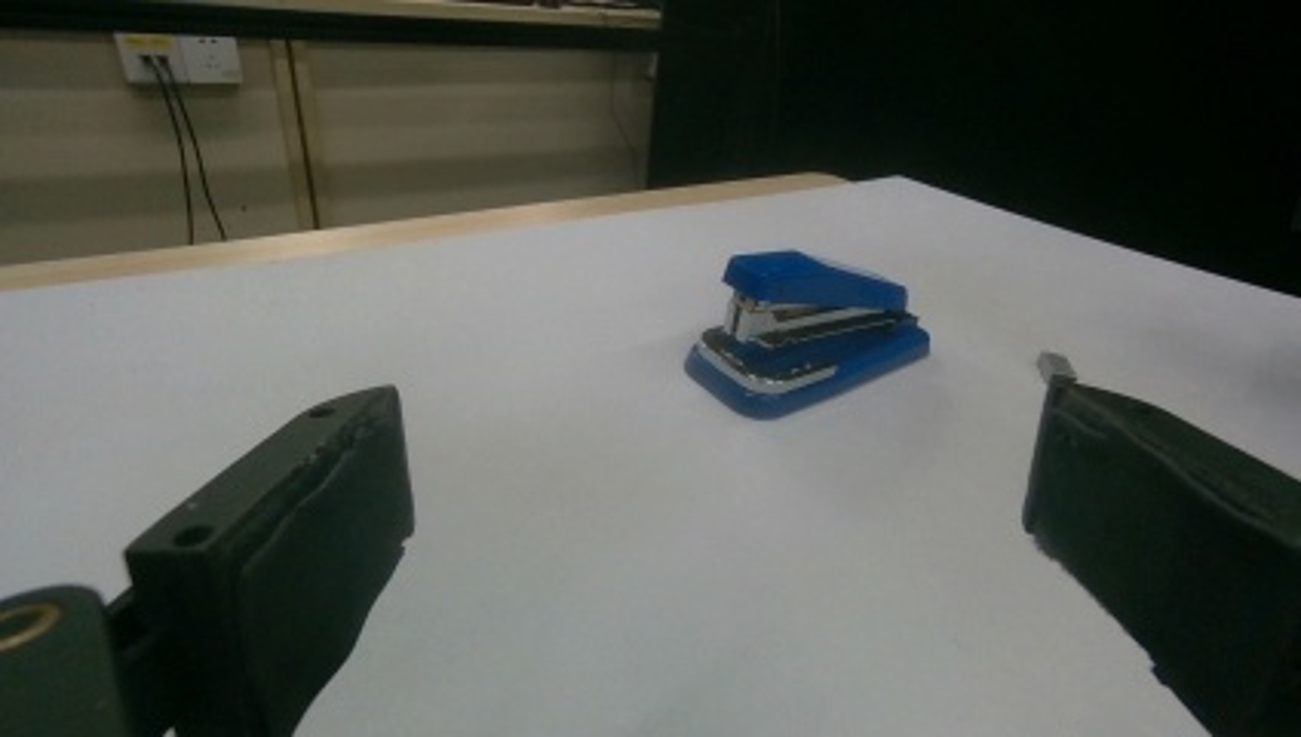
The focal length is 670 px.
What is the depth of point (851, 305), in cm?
31.3
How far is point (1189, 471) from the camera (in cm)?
6.8
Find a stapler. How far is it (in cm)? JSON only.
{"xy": [820, 330], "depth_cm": 31.0}
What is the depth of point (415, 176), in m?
1.491
